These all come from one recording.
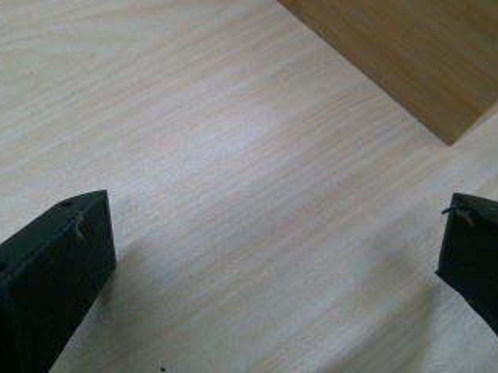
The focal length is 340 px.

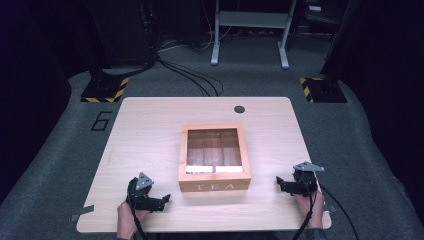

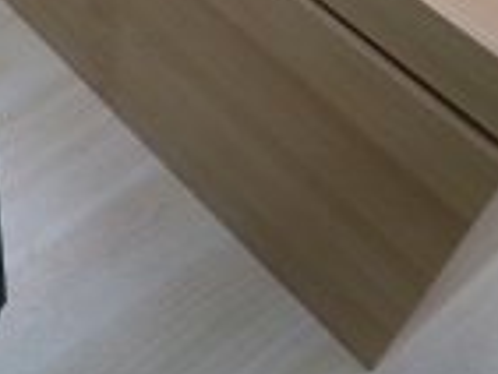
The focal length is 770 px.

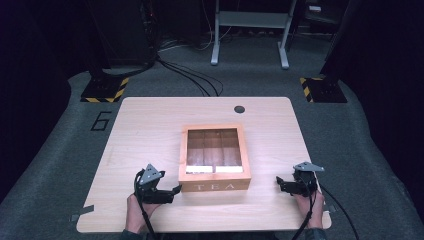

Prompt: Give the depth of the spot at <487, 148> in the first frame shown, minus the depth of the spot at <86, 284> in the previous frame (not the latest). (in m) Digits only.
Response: -0.04

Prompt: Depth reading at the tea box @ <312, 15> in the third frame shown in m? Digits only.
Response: 0.11

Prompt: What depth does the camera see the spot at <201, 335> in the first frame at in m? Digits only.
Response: 0.09

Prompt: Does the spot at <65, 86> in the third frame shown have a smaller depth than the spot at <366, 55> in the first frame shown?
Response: No

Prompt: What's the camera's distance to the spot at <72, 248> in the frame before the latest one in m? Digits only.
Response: 0.17

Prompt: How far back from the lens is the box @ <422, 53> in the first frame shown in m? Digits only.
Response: 0.11

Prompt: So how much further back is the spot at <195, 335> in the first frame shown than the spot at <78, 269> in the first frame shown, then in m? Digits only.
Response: 0.02

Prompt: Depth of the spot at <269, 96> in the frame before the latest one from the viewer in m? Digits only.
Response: 0.13

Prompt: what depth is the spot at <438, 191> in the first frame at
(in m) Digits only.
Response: 0.12

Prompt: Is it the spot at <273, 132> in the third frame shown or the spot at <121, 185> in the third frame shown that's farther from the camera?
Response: spot at <121, 185> in the third frame shown

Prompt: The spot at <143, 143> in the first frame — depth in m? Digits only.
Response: 0.12

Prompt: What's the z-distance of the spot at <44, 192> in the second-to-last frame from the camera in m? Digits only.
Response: 0.18

